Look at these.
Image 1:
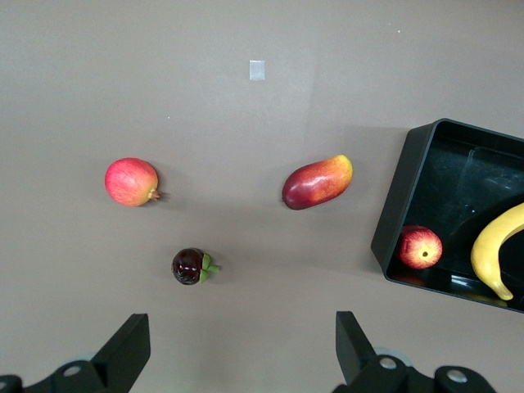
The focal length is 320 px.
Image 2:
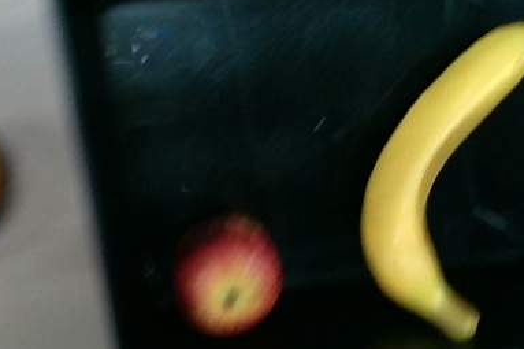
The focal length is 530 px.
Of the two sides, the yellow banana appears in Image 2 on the right.
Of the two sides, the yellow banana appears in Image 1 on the right.
